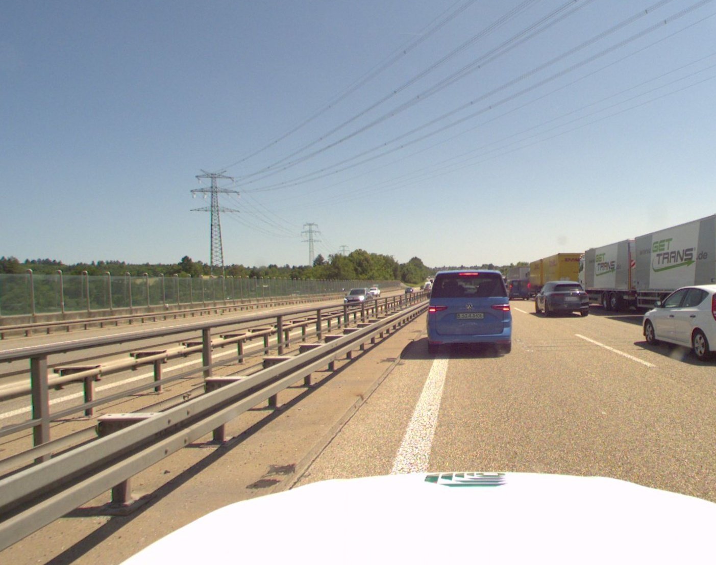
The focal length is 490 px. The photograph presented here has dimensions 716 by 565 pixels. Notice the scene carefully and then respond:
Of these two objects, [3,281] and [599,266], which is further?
[3,281]

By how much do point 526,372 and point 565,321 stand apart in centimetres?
1197

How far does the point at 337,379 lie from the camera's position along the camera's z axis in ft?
26.3

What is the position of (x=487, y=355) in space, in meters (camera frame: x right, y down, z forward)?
(2.87, 1.58, 10.39)

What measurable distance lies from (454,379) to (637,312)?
19783mm

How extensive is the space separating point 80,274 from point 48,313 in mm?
3792

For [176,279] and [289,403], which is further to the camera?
[176,279]

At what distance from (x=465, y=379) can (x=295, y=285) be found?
6748 centimetres

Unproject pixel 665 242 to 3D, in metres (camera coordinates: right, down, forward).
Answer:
(12.10, -1.57, 17.45)

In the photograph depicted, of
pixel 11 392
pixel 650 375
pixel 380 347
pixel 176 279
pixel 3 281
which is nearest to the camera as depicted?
pixel 11 392

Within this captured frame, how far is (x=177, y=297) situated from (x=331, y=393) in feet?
134

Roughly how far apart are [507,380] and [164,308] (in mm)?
39422

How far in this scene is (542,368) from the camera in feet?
27.6

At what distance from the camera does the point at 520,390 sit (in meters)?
6.76

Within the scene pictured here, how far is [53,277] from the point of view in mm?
33562

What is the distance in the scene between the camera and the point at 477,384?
291 inches

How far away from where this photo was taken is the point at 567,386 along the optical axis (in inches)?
271

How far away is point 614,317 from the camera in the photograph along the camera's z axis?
67.2ft

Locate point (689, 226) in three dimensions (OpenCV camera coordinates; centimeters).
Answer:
(1167, -196, 1543)

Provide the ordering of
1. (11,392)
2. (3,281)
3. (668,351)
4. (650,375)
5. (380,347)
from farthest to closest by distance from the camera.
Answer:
(3,281), (380,347), (668,351), (650,375), (11,392)

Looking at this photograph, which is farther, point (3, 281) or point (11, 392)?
point (3, 281)

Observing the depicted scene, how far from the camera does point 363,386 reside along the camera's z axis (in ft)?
23.8

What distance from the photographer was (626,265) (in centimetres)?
2200
